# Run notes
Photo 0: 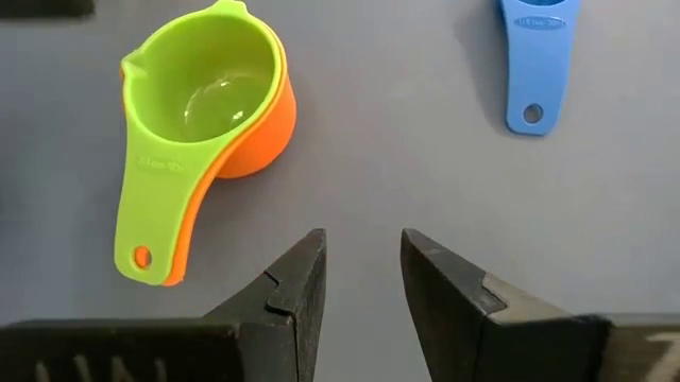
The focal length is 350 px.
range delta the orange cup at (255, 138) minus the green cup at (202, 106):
-3.7 cm
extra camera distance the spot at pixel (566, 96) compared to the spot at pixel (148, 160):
7.3 cm
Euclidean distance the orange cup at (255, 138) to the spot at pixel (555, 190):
18.2 cm
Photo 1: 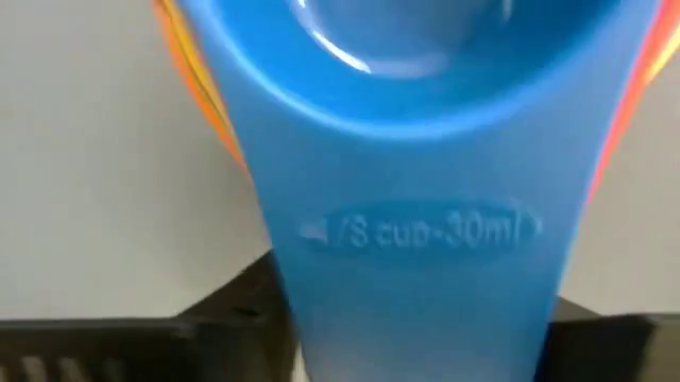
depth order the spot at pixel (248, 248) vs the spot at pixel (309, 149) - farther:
The spot at pixel (248, 248)
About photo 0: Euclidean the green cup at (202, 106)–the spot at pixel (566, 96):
24.0 cm
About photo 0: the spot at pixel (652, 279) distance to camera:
19.0 cm
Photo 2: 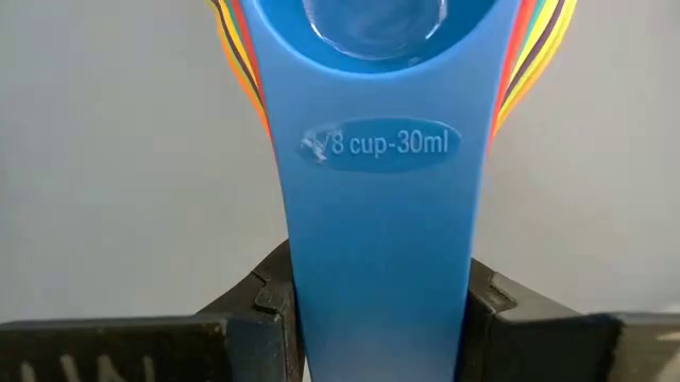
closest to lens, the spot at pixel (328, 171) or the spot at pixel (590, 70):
The spot at pixel (328, 171)
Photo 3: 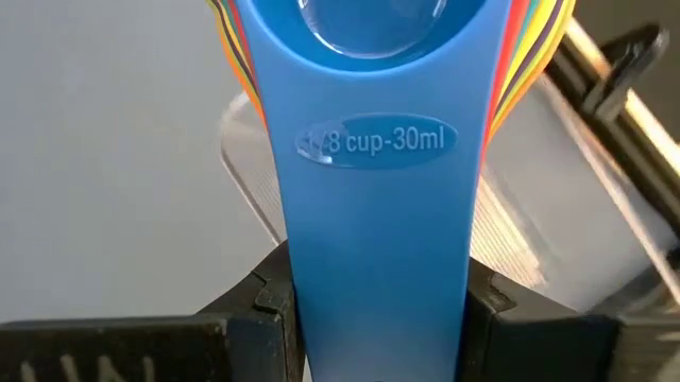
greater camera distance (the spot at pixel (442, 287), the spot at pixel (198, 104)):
The spot at pixel (198, 104)
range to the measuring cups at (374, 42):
6.2 cm
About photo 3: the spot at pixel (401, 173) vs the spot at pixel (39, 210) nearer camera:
The spot at pixel (401, 173)
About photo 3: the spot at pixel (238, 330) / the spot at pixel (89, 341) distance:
1.4 cm
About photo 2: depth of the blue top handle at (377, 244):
6.8 cm
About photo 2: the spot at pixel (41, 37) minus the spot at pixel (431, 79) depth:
23.2 cm
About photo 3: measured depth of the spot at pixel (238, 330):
4.0 cm
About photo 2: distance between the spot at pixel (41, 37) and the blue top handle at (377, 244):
36.8 cm
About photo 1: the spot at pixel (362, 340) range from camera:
6.9 cm
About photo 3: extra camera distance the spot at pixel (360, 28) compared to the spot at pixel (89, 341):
2.9 cm
